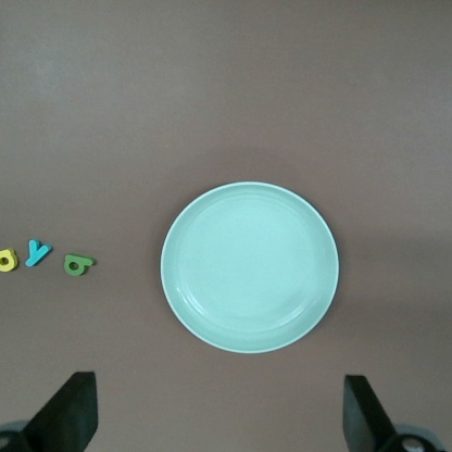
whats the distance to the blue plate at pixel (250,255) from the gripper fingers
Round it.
0.33m
